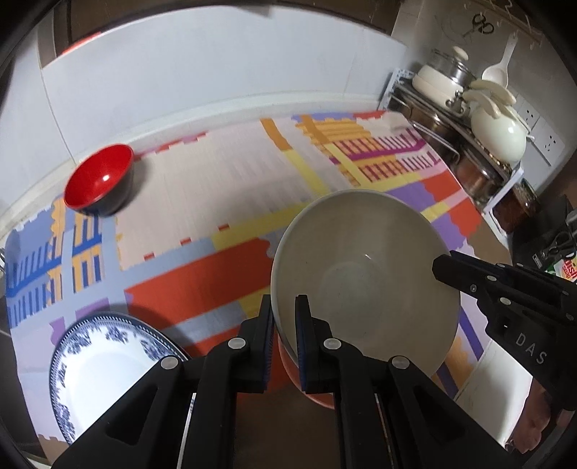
**Question:** Distance of point (228, 113) from the lens?
**Answer:** Approx. 33.3 cm

**Question:** Distance of point (235, 356) relative to point (388, 241)?
**Answer:** Approx. 13.3 cm

**Question:** Does point (388, 241) or point (418, 376) sit farther from the camera?
**Answer:** Point (388, 241)

